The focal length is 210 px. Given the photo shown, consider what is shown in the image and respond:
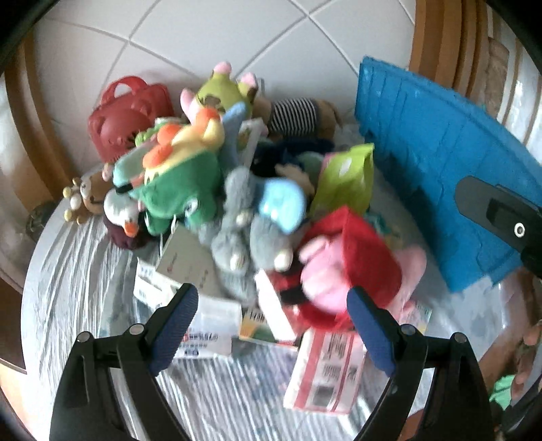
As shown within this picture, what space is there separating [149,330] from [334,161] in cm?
30.6

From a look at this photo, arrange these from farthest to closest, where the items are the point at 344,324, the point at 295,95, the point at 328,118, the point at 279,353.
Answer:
1. the point at 295,95
2. the point at 328,118
3. the point at 279,353
4. the point at 344,324

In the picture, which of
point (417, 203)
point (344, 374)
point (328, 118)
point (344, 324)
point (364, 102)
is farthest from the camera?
point (328, 118)

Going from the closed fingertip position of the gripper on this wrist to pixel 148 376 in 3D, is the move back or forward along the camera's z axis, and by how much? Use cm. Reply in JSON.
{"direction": "back", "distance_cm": 8.4}

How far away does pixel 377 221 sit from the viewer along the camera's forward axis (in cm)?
34.8

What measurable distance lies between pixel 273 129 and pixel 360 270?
1.692 ft

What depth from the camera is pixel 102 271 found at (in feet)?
1.10

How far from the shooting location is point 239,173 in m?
0.23

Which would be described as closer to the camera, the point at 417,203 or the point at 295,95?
the point at 417,203

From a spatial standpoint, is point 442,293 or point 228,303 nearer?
point 228,303

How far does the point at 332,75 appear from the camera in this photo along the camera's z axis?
1.948ft

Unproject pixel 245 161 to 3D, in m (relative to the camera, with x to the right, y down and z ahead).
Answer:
(-0.039, -0.107, 0.317)

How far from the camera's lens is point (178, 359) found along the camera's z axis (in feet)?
0.82

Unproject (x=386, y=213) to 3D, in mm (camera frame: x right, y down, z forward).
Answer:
(266, -37, 425)

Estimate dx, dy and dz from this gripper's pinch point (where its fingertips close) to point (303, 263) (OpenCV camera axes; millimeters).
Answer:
(34, -1, 81)

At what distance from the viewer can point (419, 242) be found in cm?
37.1

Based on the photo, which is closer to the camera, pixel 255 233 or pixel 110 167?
pixel 255 233

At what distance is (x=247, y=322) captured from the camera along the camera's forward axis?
10.83 inches

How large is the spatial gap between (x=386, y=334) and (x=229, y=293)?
0.21 meters

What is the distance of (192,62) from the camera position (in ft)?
1.60

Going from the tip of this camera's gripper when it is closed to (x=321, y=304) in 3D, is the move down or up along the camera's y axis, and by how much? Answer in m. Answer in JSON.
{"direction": "down", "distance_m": 0.034}

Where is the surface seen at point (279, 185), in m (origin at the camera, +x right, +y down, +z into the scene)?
(0.010, -0.046, 0.213)

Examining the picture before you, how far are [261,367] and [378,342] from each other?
0.24 metres

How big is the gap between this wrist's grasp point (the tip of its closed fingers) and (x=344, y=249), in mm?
86

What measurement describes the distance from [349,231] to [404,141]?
305 millimetres

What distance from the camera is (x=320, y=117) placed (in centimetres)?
55.2

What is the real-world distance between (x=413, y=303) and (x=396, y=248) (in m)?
0.12
